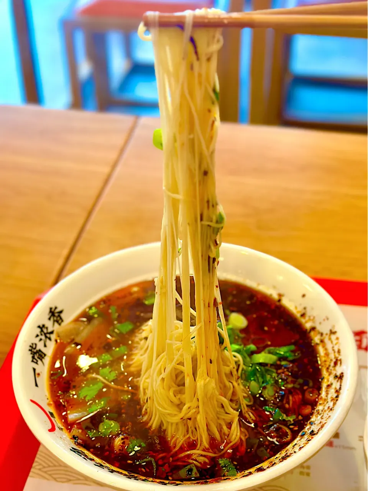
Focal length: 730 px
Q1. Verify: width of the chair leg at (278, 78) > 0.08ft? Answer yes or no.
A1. Yes.

